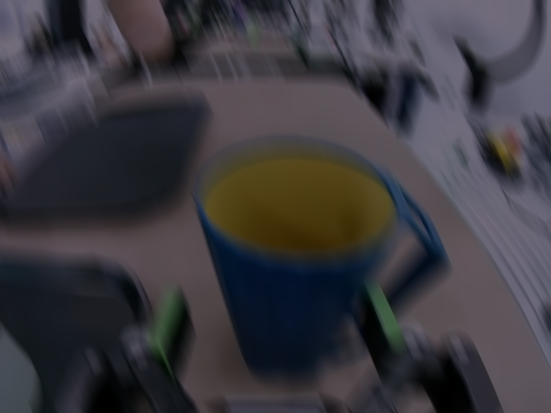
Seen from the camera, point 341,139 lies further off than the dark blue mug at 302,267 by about 33.7 cm.
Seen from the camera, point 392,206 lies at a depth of 11.5 cm.
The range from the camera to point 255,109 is 51.9 cm.
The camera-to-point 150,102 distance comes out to 52.7 cm.
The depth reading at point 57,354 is 16.0 cm.
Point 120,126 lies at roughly 46.3 cm from the camera.
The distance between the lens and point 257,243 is 16.9 cm.
